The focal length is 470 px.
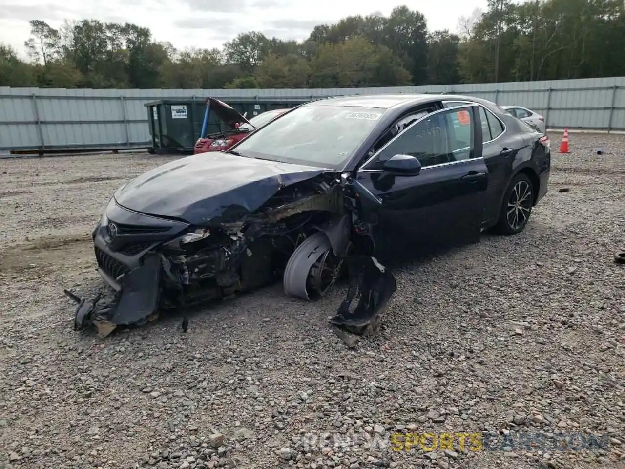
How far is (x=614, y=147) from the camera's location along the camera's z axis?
15781 millimetres

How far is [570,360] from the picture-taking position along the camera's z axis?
304 cm

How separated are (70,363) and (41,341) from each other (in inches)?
17.0

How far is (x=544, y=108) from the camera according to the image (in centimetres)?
2494

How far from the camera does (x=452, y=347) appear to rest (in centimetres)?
321

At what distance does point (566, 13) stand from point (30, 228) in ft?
187

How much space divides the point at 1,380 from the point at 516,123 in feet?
17.9

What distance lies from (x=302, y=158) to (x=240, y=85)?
47.8 m

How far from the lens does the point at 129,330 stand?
3.32 metres

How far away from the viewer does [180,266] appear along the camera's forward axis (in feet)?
10.6

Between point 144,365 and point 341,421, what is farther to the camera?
point 144,365

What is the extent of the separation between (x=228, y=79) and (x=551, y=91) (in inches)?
1627

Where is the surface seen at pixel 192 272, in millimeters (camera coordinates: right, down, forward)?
(-828, 265, 3281)

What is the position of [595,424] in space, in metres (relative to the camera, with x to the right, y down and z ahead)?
(1.47, 0.99, 2.47)

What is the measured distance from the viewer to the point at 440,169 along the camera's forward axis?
4375mm

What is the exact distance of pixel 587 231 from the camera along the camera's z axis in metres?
5.69

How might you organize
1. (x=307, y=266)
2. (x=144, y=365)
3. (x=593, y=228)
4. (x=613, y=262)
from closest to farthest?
1. (x=144, y=365)
2. (x=307, y=266)
3. (x=613, y=262)
4. (x=593, y=228)

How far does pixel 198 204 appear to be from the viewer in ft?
10.8

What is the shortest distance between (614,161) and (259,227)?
1196 centimetres

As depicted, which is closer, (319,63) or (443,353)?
(443,353)

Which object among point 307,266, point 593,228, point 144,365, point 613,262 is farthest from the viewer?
point 593,228

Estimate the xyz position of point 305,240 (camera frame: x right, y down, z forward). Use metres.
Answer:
(-0.05, 0.05, 3.75)

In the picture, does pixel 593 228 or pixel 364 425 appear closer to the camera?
pixel 364 425
